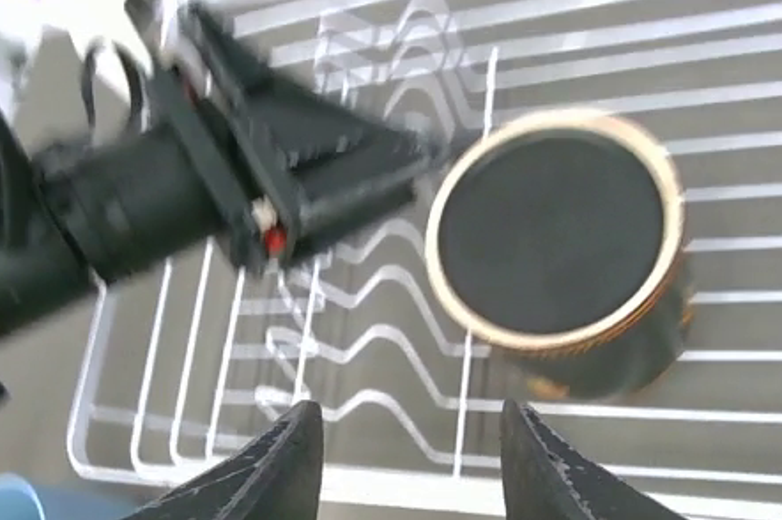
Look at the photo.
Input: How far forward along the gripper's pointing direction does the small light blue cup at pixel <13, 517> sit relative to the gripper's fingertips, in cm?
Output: Still 9.5 cm.
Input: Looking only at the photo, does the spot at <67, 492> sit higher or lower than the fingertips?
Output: In the photo, the spot at <67, 492> appears lower than the fingertips.
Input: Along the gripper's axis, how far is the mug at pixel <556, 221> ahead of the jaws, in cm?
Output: Close to 12.7 cm.
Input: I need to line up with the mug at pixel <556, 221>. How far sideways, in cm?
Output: It comes to 5.5 cm to the right.
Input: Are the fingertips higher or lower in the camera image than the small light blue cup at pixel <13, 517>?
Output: The fingertips are higher in the camera image.
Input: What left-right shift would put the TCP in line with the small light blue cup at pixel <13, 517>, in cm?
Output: From here, 24.6 cm to the left.
